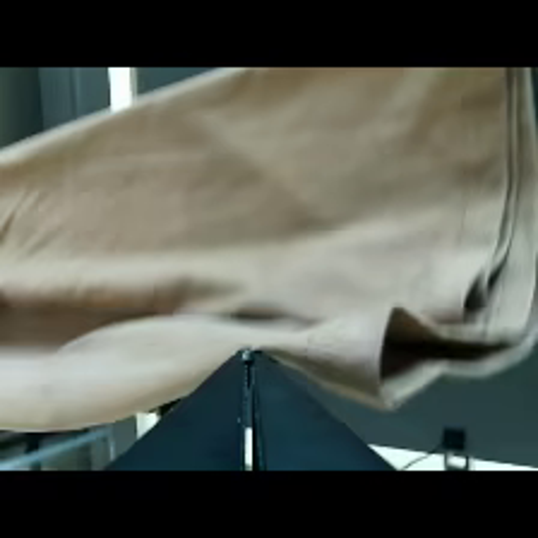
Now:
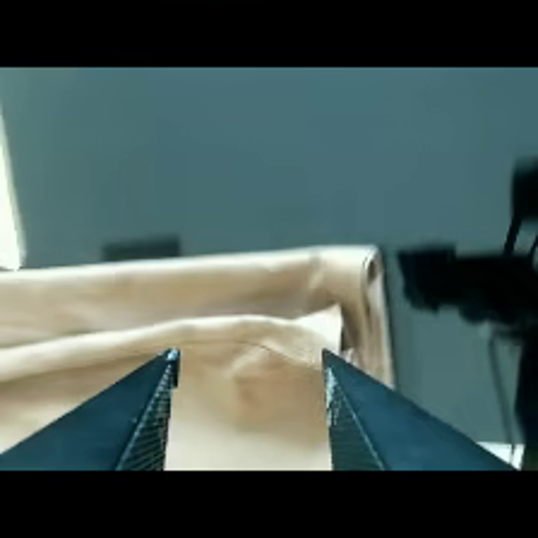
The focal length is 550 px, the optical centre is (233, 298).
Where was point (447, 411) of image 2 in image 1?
out of view
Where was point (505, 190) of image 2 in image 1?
out of view
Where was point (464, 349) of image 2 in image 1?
out of view
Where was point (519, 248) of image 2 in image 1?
out of view
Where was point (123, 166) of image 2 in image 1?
out of view
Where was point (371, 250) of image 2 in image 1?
out of view
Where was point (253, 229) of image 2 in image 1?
out of view
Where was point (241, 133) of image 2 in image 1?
out of view
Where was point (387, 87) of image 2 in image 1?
out of view
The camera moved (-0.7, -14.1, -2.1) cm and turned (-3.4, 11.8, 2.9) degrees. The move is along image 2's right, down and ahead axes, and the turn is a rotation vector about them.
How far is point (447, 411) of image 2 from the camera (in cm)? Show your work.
In image 1: out of view, so can't triangulate
Depth ≈ 29.0 cm
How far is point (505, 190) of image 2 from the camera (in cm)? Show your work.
In image 1: out of view, so can't triangulate
Depth ≈ 25.7 cm
